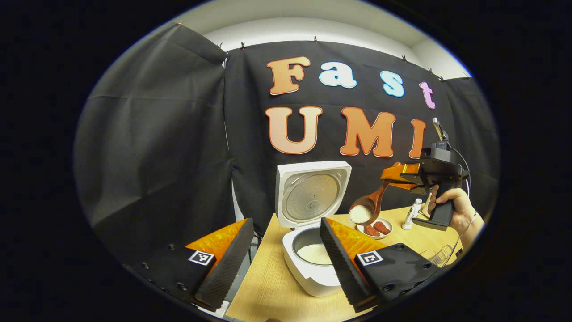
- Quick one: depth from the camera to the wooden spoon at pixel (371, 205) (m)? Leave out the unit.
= 0.265
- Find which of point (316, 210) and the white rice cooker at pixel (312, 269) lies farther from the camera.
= point (316, 210)
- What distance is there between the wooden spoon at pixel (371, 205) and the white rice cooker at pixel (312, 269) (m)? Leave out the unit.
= 0.236
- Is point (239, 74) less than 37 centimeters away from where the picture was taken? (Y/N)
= N.
